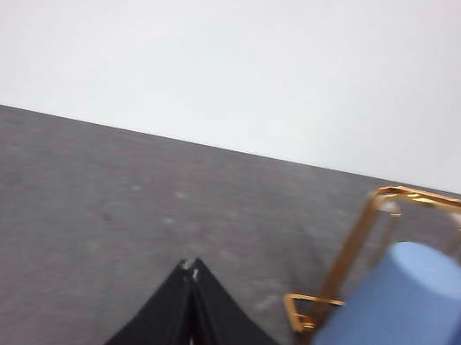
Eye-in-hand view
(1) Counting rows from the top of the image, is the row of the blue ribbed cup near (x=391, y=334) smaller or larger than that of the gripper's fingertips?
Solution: larger
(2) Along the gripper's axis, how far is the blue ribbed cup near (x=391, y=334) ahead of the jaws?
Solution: 11 centimeters
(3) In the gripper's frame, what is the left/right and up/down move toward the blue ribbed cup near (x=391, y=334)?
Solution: 13 centimeters right, 12 centimeters down
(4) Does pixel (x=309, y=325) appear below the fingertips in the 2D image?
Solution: yes
